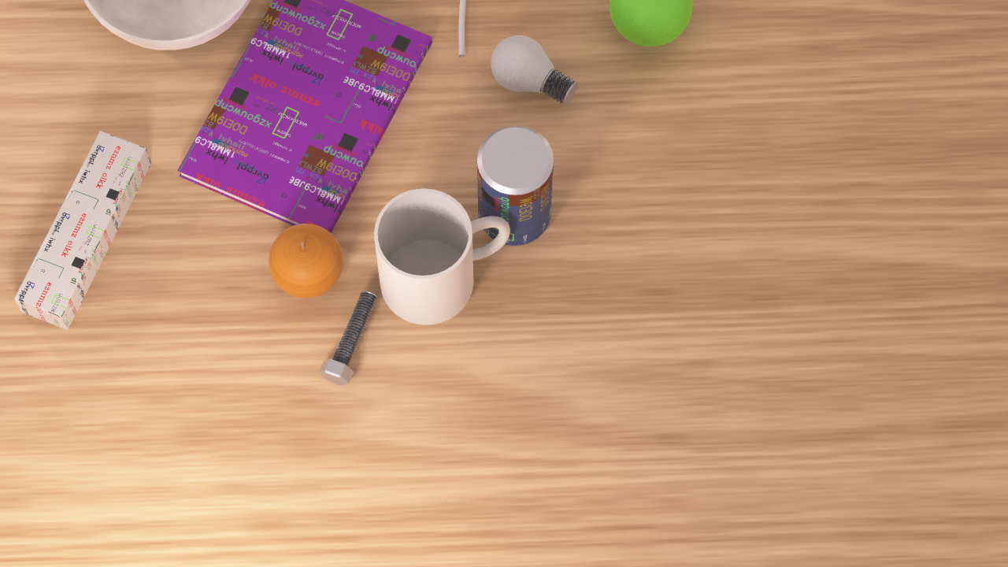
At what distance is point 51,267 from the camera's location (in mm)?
2112

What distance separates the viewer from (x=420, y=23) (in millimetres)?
2242

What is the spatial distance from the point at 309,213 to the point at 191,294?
12.8cm

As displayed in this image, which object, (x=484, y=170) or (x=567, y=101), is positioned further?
(x=567, y=101)

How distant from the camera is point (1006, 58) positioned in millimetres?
2230

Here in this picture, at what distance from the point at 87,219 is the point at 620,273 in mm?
478

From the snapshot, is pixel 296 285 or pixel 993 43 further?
pixel 993 43

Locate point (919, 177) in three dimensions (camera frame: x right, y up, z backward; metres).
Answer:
(0.380, 0.097, -2.184)

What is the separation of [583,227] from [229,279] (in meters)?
0.322

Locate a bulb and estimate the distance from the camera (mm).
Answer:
(530,69), 2175 mm

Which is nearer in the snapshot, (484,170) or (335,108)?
(484,170)

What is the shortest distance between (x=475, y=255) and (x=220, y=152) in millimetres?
258

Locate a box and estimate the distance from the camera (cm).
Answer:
(83, 230), 212.5 cm

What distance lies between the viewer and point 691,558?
2.051m

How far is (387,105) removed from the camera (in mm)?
2196

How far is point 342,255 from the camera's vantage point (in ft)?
6.941

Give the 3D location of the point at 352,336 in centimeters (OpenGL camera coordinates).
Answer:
(-13.4, -4.7, -210.6)

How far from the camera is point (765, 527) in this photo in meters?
2.061

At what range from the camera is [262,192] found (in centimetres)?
216.3
